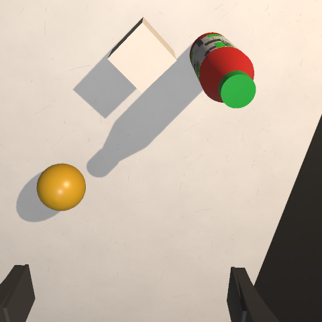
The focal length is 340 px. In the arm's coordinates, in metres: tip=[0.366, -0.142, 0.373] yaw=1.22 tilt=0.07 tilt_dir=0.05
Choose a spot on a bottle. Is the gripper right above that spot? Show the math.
Bottle: at (222, 70)
Spot straight below the gripper: (144, 74)
Error right in the image ≈ 0.072 m
Error up in the image ≈ 0.024 m
Image right, in the arm's axes = (cos(yaw), sin(yaw)) = (cos(1.22), sin(1.22)) = (0.344, 0.939)
Image up, in the arm's axes = (-sin(yaw), cos(yaw)) = (-0.939, 0.344)
Move = error right * image right + error up * image up = 0.072 * (0.344, 0.939) + 0.024 * (-0.939, 0.344) = (0.002, 0.076) m
New position = tip + move = (0.366, -0.142) + (0.002, 0.076) = (0.368, -0.066) m
Length of the move = sqrt(0.002^2 + 0.076^2) = 0.076 m
Lined up (within 0.02 m)? 0.076 >= 0.02, so no
